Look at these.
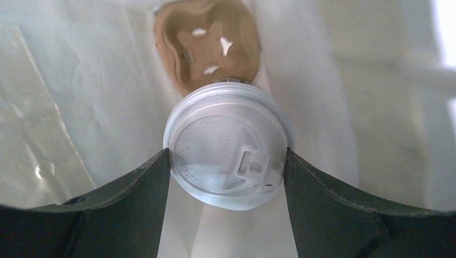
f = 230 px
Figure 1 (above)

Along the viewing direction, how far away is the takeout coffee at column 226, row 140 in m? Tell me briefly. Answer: 0.143 metres, roughly.
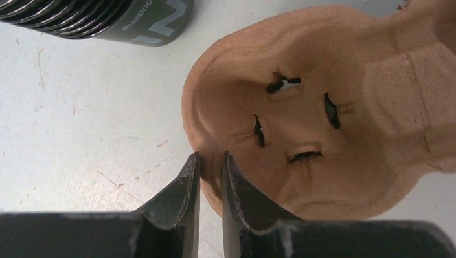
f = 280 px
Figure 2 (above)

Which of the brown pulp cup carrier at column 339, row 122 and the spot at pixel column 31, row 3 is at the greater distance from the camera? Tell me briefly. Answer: Probably the brown pulp cup carrier at column 339, row 122.
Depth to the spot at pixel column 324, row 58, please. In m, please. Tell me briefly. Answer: Looks like 0.142 metres.
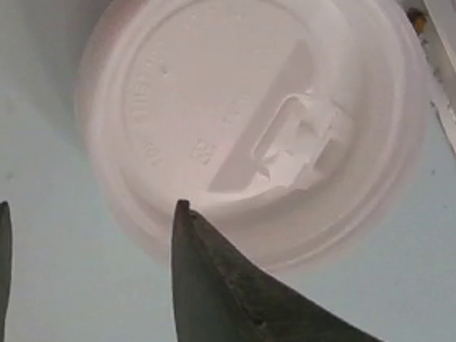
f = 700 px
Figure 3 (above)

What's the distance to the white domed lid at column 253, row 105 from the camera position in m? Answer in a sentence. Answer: It's about 0.205 metres away.
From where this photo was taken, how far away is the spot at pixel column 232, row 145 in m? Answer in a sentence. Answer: The camera is 0.205 metres from the spot at pixel column 232, row 145.
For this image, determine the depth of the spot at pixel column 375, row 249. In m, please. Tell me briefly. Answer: About 0.273 metres.
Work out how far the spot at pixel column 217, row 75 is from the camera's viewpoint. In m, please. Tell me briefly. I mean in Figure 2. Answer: About 0.149 metres.
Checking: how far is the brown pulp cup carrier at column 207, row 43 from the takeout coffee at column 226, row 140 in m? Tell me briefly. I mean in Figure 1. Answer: Close to 0.117 metres.
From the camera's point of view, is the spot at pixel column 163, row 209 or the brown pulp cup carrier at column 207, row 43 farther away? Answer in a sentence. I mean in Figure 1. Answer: It's the brown pulp cup carrier at column 207, row 43.
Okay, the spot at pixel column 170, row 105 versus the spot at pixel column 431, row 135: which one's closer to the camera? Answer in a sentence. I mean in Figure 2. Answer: Pretty sure it's the spot at pixel column 431, row 135.
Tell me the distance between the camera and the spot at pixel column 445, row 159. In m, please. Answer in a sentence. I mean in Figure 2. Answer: It's 0.122 metres away.
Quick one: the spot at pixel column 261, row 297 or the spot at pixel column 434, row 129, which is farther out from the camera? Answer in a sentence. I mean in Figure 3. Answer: The spot at pixel column 434, row 129, it's more distant.
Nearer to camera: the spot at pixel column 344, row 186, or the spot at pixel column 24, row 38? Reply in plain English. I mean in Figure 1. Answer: The spot at pixel column 344, row 186, by the look of it.
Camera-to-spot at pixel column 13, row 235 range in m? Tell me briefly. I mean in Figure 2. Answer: Close to 0.031 metres.
